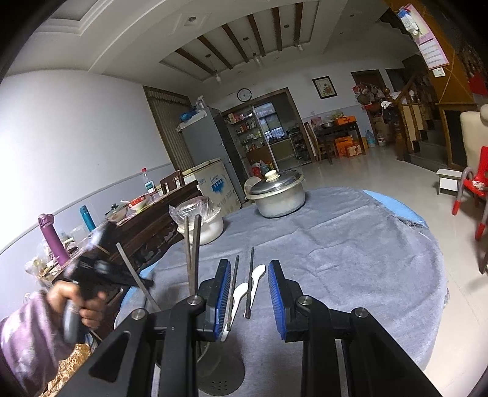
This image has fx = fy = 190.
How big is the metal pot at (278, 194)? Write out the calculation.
Real size: about 19.6 cm
Edge pixels: (258, 210), (302, 174)
Size in pixels = sqrt((302 - 258)^2 + (210 - 174)^2) = 57 px
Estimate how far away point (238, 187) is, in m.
3.095
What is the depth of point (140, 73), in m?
1.865
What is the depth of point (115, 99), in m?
1.602
